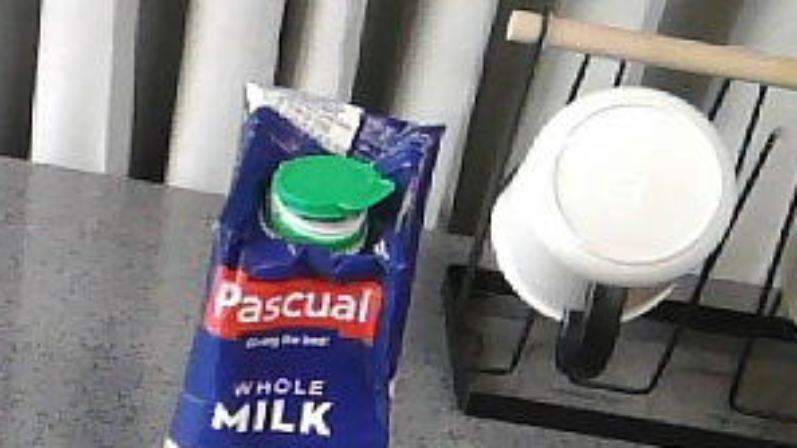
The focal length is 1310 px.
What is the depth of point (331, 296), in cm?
38.0
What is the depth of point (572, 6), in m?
0.738
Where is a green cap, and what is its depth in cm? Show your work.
Position in the image: (323, 194)
Edges: (273, 189), (368, 207)
Size in the image = √((368 − 273)² + (207 − 189)²) = 97 px
Actual size ≈ 2.8 cm
Distance = focal length × actual size ÷ size in the image = 1310 × 2.8 ÷ 97 = 37.8 cm
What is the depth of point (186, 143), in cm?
79.7
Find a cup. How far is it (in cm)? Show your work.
Position in the image: (621, 194)
Edges: (524, 300), (700, 111)
Size in the image = √((700 − 524)² + (300 − 111)²) = 258 px
Actual size ≈ 11.6 cm
Distance = focal length × actual size ÷ size in the image = 1310 × 11.6 ÷ 258 = 58.9 cm
